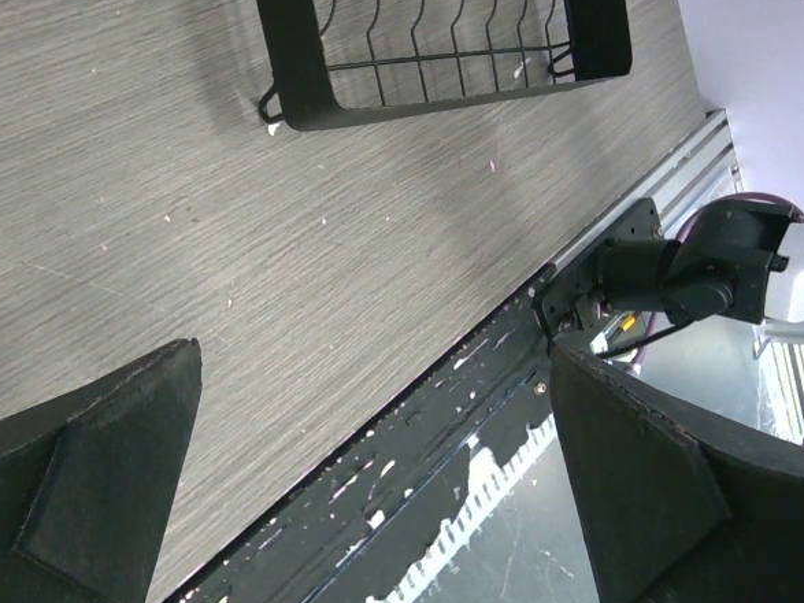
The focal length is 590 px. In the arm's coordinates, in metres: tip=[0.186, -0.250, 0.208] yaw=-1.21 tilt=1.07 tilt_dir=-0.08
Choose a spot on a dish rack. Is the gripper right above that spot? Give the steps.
Dish rack: pixel (410, 32)
Going straight down, the gripper lands at: (147, 330)
Gap right in the image ≈ 0.166 m
Gap up in the image ≈ 0.199 m
Image right, in the arm's axes = (cos(yaw), sin(yaw)) = (cos(-1.21), sin(-1.21)) = (0.353, -0.936)
Image up, in the arm's axes = (-sin(yaw), cos(yaw)) = (0.936, 0.353)
Move = gap right × image right + gap up × image up = 0.166 × (0.353, -0.936) + 0.199 × (0.936, 0.353) = (0.245, -0.085) m
New position = tip + move = (0.186, -0.250) + (0.245, -0.085) = (0.431, -0.335) m
Distance to move = √(0.245² + (-0.085)²) = 0.259 m
Lined up (within 0.02 m)? 0.259 ≥ 0.02, so no
